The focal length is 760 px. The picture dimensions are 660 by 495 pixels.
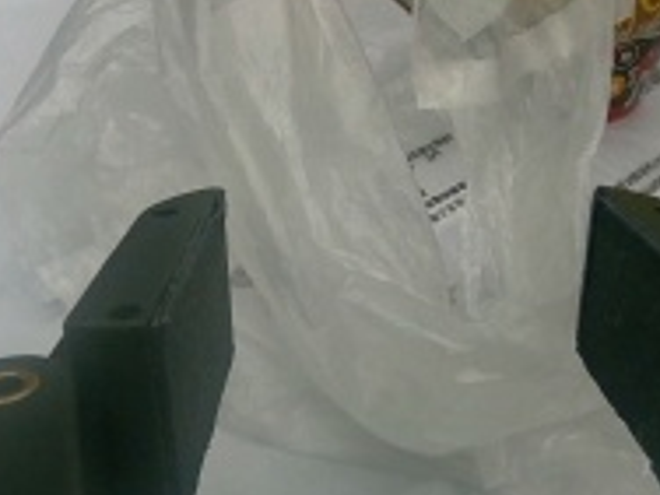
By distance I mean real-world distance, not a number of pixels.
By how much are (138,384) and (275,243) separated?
3.67 inches

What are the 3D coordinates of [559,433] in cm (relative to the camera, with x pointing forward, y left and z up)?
(17.3, -5.3, -4.3)

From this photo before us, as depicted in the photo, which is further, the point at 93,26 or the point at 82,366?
the point at 93,26

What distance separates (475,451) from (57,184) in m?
0.12

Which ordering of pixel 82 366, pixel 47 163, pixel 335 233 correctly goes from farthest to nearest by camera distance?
pixel 47 163, pixel 335 233, pixel 82 366

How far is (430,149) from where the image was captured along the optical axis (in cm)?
24.9

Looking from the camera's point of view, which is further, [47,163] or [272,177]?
[47,163]

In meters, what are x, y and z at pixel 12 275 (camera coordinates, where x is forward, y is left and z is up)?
(0.201, 0.083, -0.007)

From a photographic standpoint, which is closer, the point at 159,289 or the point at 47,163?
the point at 159,289

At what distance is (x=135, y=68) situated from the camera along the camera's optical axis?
20.0 cm

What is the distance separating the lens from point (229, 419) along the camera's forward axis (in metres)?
0.17

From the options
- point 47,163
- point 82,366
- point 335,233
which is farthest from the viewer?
point 47,163

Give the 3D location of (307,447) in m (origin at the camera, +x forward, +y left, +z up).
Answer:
(0.171, 0.005, -0.045)

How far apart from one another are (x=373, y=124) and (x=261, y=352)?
6.0 cm

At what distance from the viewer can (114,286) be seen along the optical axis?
8.4 cm

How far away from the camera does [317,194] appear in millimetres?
167

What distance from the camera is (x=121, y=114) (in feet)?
0.66

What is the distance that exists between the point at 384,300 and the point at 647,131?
15.8 cm

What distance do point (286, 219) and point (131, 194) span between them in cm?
5.5

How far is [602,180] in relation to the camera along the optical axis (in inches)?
9.68

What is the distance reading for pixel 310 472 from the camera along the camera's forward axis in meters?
0.17

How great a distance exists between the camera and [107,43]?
20.2cm

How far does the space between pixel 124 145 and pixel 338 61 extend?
0.07 meters
